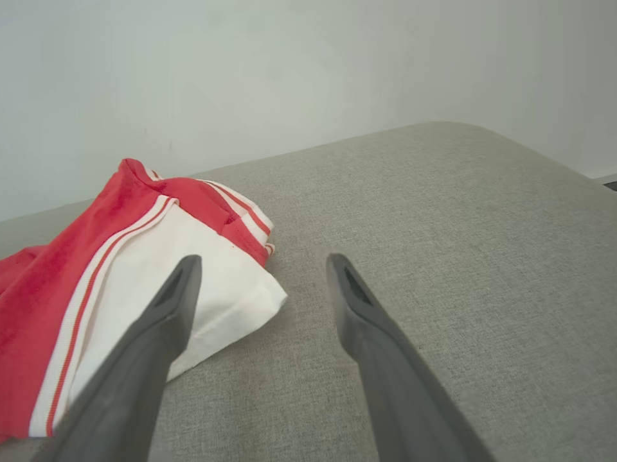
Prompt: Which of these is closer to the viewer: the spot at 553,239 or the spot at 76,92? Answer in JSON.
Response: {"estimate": "spot at 553,239"}

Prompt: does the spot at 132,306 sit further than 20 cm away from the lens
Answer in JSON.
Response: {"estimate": false}

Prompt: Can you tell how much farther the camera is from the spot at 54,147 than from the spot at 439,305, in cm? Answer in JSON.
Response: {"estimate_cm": 28.1}

